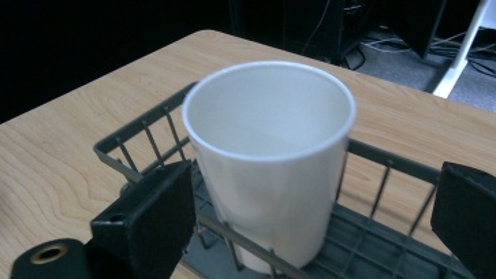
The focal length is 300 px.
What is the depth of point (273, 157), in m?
0.10
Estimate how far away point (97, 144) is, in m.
0.17
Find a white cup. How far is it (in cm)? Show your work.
Pixel: (268, 111)
Edge pixels: (238, 231), (282, 62)
Size in pixels = sqrt((282 - 238)^2 + (231 - 62)^2) = 175 px
Physical size: about 8.8 cm
Distance = focal length * physical size / size in pixels = 300 * 8.8 / 175 = 15.1 cm
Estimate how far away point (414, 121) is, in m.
0.35
